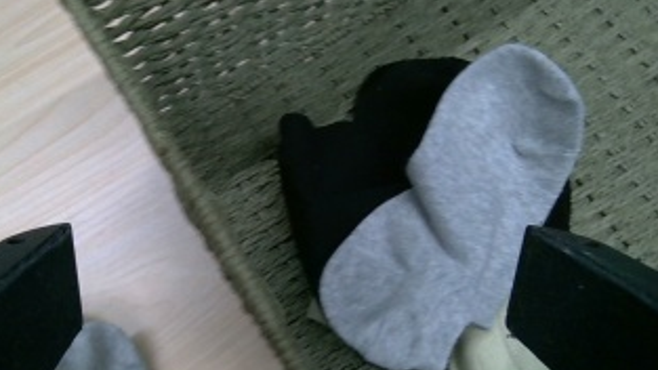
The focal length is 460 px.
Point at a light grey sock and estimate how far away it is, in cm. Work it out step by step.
Location: (421, 268)
Edge pixels: (366, 356), (561, 72)
Size in the image = sqrt((561 - 366)**2 + (356 - 72)**2) = 345 px
Actual size ~ 14.0 cm
Depth = focal length * actual size / size in the image = 460 * 14.0 / 345 = 18.7 cm
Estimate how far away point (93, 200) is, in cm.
26.0
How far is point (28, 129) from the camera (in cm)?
27.0
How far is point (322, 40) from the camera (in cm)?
26.8
